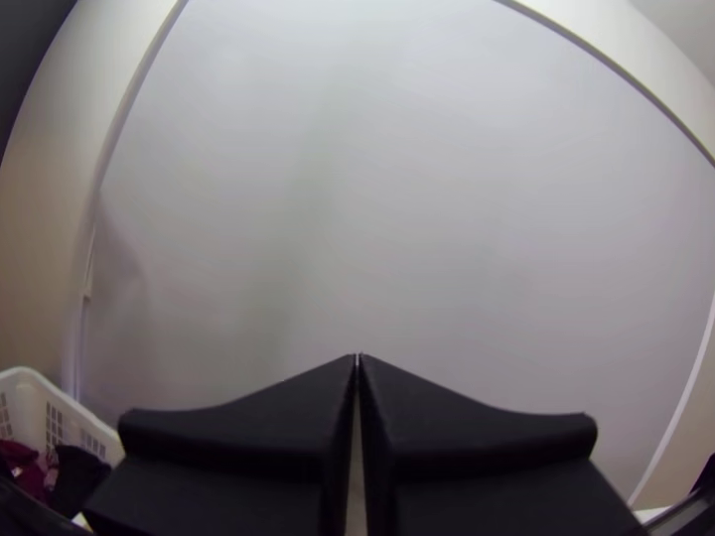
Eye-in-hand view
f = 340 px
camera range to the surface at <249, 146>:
668 mm
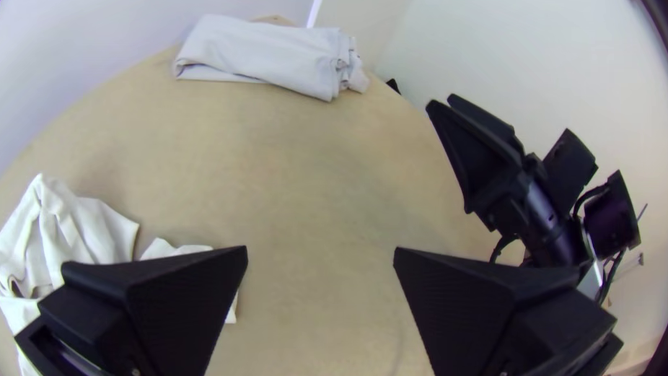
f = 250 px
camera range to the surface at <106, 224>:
185 mm
